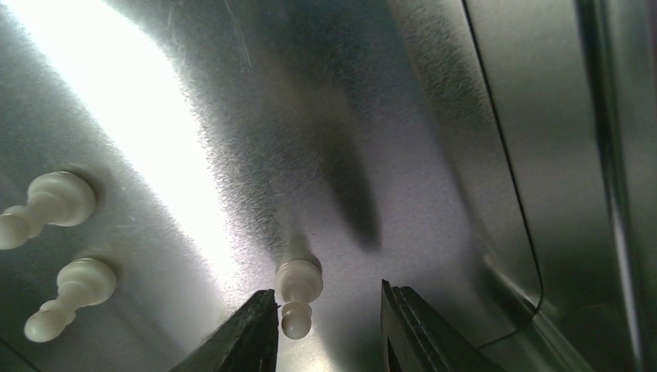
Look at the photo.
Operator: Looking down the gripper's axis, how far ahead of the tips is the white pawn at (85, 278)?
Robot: I'd say 0.6 cm.
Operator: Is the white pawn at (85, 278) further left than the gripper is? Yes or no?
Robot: Yes.
